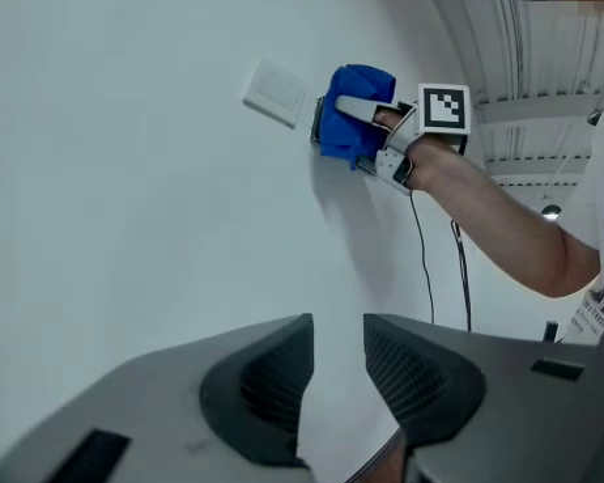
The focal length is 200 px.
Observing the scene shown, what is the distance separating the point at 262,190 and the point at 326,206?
11.5cm

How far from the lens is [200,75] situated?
0.202 meters

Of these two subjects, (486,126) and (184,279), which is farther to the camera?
(486,126)

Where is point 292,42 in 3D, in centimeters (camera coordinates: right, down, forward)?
(-3.4, -35.6, 25.7)

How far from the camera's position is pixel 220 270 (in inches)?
9.84

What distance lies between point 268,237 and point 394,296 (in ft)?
1.180

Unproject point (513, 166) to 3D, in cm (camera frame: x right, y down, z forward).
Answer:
(250.7, -84.2, 144.7)

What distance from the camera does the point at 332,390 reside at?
14.49 inches

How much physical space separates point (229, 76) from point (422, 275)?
0.672m

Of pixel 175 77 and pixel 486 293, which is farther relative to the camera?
pixel 486 293

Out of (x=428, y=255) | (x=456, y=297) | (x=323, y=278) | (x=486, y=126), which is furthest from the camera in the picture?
(x=486, y=126)

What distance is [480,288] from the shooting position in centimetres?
91.3

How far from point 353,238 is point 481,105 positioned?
7.537 feet

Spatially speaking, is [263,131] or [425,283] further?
[425,283]

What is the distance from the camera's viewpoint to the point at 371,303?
1.356ft

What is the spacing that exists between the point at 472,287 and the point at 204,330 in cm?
132.2

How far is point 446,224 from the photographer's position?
635 mm

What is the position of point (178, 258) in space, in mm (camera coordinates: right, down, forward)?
(-146, 22, 223)

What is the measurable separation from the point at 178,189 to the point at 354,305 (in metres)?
0.357

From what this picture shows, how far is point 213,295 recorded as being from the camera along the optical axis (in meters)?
0.247

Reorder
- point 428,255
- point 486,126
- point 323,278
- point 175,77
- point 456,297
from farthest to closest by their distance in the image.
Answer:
1. point 486,126
2. point 456,297
3. point 428,255
4. point 323,278
5. point 175,77

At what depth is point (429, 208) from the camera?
54.7 cm

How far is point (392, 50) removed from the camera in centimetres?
41.9
